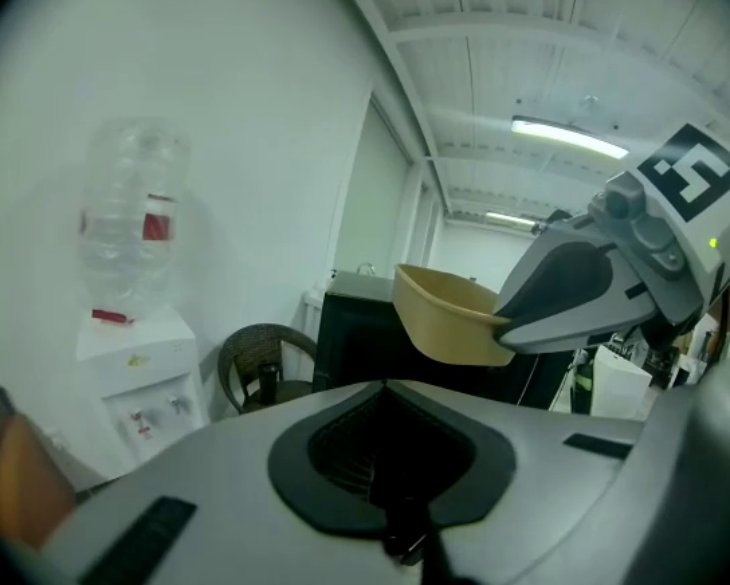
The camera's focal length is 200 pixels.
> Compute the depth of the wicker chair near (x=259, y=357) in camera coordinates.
around 36.7 inches
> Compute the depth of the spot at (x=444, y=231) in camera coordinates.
around 166.9 inches
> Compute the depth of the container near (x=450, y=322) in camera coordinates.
around 5.3 inches
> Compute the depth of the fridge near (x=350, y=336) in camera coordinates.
around 9.9 inches
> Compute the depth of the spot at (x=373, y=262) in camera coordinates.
around 90.4 inches
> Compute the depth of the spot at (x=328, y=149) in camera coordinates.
around 39.9 inches
